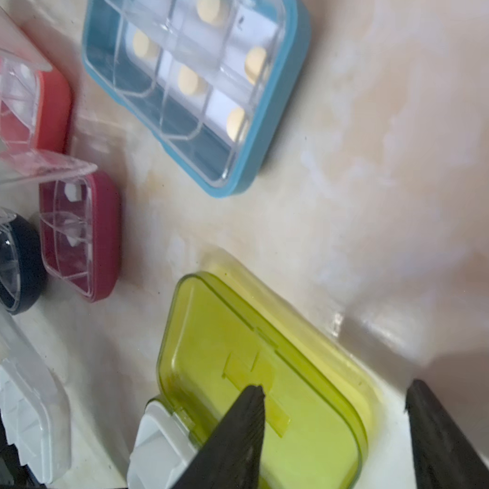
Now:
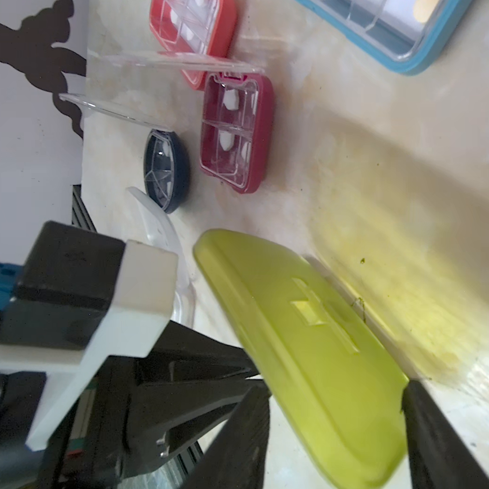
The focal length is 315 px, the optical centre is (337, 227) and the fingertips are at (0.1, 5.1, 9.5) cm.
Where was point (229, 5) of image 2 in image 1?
[54, 87]
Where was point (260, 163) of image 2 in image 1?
[110, 265]
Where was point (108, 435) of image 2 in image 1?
out of view
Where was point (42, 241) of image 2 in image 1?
out of view
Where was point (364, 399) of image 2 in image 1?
out of view
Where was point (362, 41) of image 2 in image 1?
[180, 159]
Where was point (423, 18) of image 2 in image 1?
[233, 140]
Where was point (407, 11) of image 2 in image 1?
[224, 125]
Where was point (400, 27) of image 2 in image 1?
[224, 138]
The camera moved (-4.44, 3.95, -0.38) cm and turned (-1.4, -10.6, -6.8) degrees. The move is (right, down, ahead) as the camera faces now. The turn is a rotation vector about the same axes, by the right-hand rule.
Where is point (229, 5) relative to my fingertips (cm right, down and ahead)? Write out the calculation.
Same point in image 1: (54, 87)
Lens distortion: small
With the camera's turn undone = (54, 87) rotated by (1.4, 10.6, 6.8) degrees = (159, 70)
Shift in x = 159 - 229 = -70 px
Pixels from centre = 159 - 337 = -178 px
Depth = (focal length · move right - pixels from centre · move ahead) / shift = (315 · (-4.44) - (-178) · (-0.38)) / (-70) = (-1398.6 - 67.64) / (-70) = -1466.24 / (-70) = 20.9 cm
Right of the camera ≈ -7.2 cm
Down from the camera ≈ -13.7 cm
From the fingertips = (right, down, depth) - fingertips = (-7.2, -13.7, 20.9) - (0.1, 5.1, 9.5) = (-7.3, -18.8, 11.4) cm
Between the fingers? no
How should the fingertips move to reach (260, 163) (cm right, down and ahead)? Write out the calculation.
Same point in image 1: (110, 265)
Lens distortion: small
With the camera's turn undone = (110, 265) rotated by (1.4, 10.6, 6.8) degrees = (187, 233)
Shift in x = 187 - 260 = -73 px
Pixels from centre = 187 - 337 = -150 px
Depth = (focal length · move right - pixels from centre · move ahead) / shift = (315 · (-4.44) - (-150) · (-0.38)) / (-73) = (-1398.6 - 57) / (-73) = -1455.6 / (-73) = 19.9 cm
Right of the camera ≈ -4.8 cm
Down from the camera ≈ -3.8 cm
From the fingertips = (right, down, depth) - fingertips = (-4.8, -3.8, 19.9) - (0.1, 5.1, 9.5) = (-4.9, -8.9, 10.4) cm
Between the fingers? no
